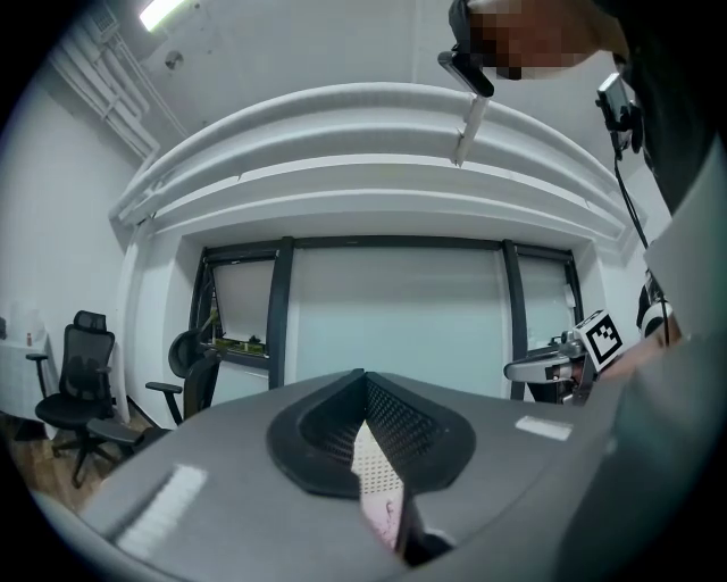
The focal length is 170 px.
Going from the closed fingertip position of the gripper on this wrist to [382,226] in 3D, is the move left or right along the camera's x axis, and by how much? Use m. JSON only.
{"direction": "right", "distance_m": 0.119}

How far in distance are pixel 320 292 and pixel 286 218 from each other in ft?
1.803

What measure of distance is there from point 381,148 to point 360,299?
91.0 cm

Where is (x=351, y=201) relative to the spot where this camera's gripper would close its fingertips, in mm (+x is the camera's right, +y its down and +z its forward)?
(-74, -558, 824)

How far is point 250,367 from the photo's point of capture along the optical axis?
110.5 cm

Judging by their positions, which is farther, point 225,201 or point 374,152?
point 225,201

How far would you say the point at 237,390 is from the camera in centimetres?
107.8

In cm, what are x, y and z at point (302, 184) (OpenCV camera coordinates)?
(-38.5, -66.5, 96.8)

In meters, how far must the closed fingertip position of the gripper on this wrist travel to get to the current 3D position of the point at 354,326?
1.055

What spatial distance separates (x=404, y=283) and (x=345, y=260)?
0.458 m

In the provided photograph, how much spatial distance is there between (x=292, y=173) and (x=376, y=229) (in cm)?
64.4

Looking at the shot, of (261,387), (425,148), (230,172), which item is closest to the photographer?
(425,148)

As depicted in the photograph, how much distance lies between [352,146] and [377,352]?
3.954ft

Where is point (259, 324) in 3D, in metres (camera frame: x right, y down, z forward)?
(-0.909, 0.319, 1.361)

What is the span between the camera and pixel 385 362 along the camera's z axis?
1.077 m

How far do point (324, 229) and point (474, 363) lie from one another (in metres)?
1.400

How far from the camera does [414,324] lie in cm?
111.5

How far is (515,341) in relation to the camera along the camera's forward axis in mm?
970

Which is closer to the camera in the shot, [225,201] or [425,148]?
[425,148]

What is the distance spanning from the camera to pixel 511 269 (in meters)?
1.049

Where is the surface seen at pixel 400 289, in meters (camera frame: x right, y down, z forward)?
(0.261, 0.007, 1.173)

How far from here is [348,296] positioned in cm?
119.1

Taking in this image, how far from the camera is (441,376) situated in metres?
1.024

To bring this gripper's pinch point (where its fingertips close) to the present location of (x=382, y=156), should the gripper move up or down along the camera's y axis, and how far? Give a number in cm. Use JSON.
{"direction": "up", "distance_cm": 78.0}

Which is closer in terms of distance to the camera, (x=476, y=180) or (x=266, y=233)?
(x=476, y=180)

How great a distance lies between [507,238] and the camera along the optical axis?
1.066 metres

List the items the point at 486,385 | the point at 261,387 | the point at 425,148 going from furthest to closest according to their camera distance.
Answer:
the point at 261,387 > the point at 486,385 > the point at 425,148
